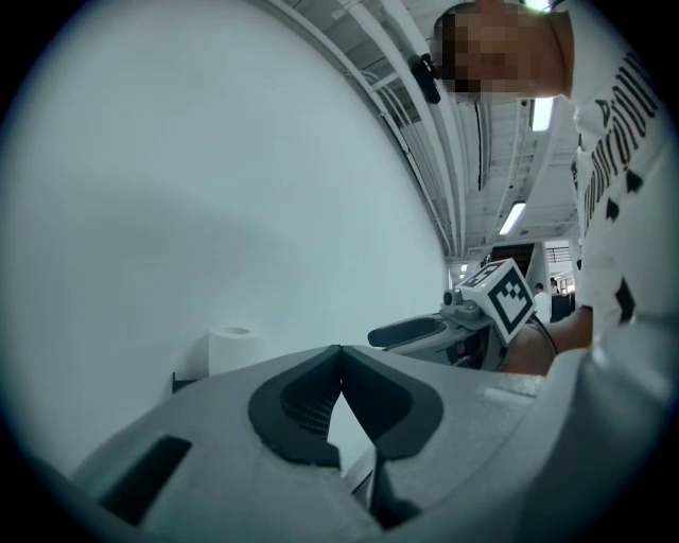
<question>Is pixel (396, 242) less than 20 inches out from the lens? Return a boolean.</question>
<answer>false</answer>
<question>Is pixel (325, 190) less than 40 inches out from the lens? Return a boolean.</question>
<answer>true</answer>
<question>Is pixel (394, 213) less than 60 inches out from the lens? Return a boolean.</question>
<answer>true</answer>
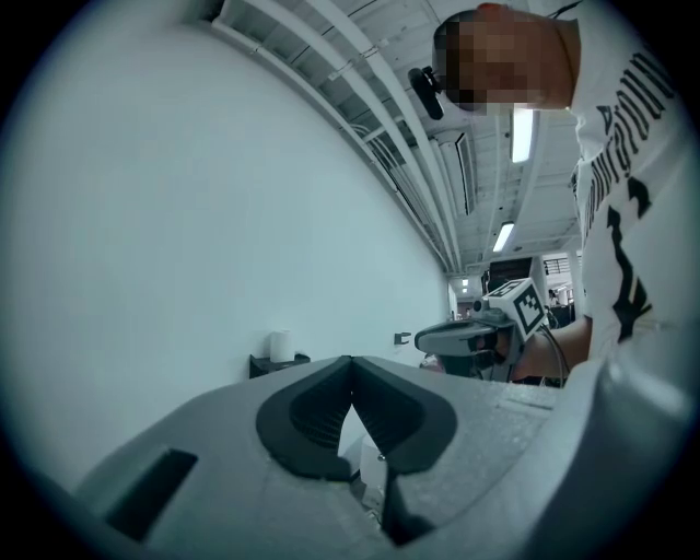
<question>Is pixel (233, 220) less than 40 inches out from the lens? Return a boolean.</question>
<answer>true</answer>
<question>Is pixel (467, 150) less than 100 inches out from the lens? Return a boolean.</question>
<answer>true</answer>
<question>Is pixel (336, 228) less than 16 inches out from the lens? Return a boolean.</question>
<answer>false</answer>
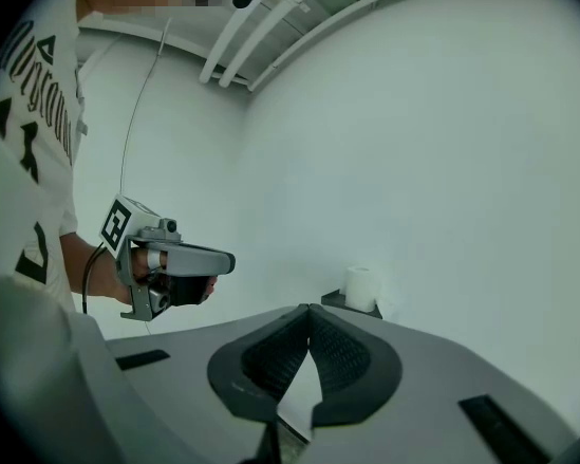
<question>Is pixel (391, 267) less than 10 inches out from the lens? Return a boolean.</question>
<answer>false</answer>
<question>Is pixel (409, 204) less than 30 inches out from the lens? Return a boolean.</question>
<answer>true</answer>
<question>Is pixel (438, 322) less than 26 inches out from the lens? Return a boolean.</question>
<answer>true</answer>
